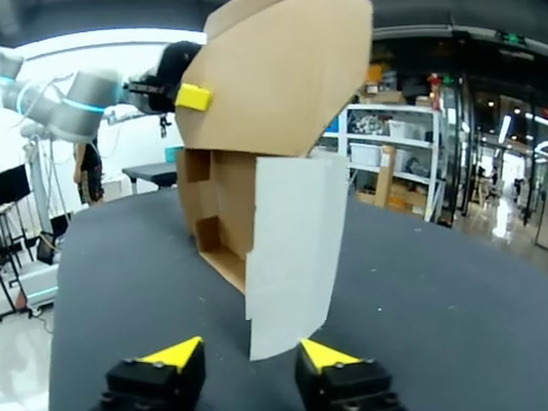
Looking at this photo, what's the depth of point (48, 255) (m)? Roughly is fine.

1.10 m.

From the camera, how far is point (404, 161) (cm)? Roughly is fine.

241 cm.

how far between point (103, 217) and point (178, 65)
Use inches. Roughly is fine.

16 in.

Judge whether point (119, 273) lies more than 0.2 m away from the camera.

Yes.

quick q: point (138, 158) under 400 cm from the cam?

Yes.

